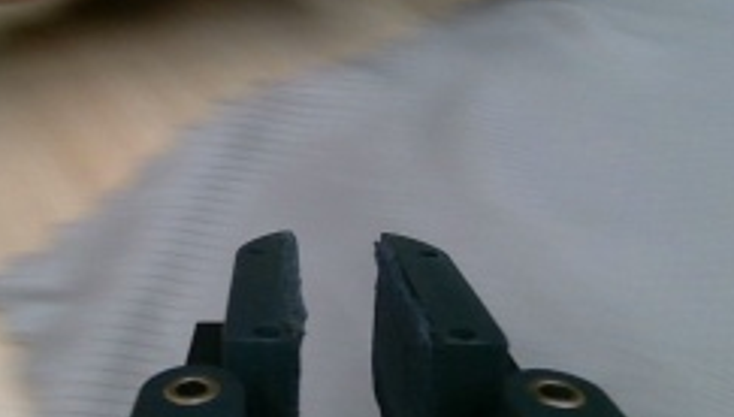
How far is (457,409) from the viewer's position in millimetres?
76

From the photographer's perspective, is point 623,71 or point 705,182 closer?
point 705,182

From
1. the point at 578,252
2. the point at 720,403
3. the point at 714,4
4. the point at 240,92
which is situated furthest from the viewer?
the point at 714,4

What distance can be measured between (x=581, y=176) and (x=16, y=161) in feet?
0.509

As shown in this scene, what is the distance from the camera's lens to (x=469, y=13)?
225 millimetres

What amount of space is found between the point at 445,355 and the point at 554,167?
0.385ft

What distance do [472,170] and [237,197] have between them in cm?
6.3

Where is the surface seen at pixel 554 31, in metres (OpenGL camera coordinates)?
(0.057, 0.054, -0.219)

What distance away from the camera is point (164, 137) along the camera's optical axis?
0.609 ft

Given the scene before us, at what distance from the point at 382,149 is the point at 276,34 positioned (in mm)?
61

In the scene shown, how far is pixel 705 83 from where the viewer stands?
20.5 centimetres

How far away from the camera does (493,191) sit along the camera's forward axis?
6.95 inches

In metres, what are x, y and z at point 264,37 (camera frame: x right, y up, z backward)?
(-0.034, 0.055, -0.216)

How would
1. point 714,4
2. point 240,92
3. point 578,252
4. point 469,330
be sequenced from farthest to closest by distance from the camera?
1. point 714,4
2. point 240,92
3. point 578,252
4. point 469,330

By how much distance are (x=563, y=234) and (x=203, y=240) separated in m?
0.089

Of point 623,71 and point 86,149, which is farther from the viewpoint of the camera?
point 623,71

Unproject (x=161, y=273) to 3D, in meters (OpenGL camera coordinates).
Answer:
(-0.050, -0.016, -0.155)

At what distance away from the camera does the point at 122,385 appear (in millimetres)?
136

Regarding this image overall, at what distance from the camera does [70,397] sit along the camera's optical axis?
13.4 centimetres

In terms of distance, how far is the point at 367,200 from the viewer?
17.3 centimetres

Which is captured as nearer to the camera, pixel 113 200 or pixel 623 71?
pixel 113 200

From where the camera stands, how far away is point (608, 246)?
0.166 m

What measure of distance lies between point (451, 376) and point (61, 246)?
0.400 ft
